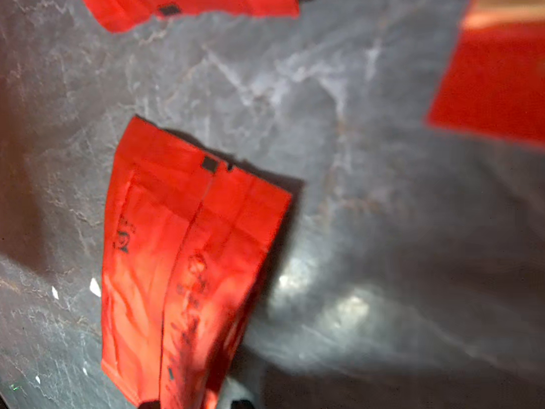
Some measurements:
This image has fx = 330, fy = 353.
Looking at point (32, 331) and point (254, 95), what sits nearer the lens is point (254, 95).
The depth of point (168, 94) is 3.4 inches.
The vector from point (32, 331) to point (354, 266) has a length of 9.1 inches.
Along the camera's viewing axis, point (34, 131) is 5.1 inches out.
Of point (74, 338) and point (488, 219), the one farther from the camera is point (74, 338).
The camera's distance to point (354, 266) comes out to 2.8 inches.
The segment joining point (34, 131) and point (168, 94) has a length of 3.5 inches.
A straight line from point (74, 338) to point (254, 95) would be 6.3 inches long.
